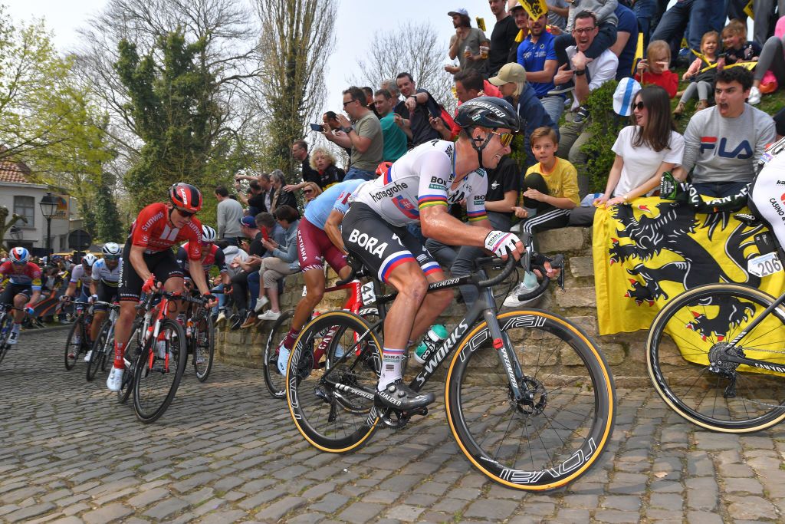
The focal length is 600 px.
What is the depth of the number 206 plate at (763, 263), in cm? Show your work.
Edges: (747, 270), (780, 260)
True size ≈ 25.4 cm
Size in the image = √((780 − 747)² + (270 − 260)²) = 34 px
Depth = focal length × true size / size in the image = 600 × 25.4 / 34 = 448.2 cm
